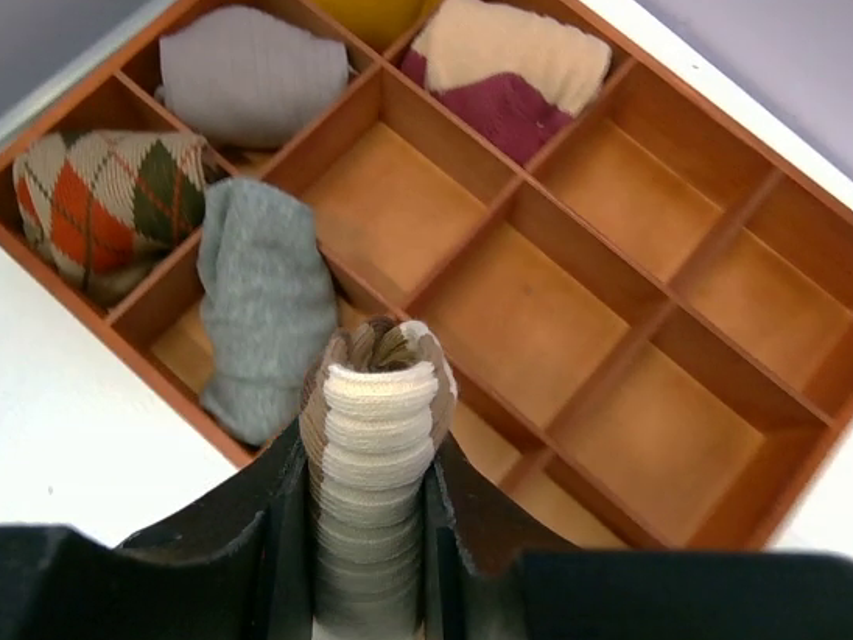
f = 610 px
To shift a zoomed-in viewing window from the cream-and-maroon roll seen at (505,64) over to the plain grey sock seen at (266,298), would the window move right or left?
Left.
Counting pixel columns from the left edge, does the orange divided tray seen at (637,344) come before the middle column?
No.
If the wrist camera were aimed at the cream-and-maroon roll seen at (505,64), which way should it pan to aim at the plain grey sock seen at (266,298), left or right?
Left.
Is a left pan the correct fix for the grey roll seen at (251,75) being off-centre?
Yes.
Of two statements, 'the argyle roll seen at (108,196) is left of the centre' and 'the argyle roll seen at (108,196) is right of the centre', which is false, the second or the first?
The second.
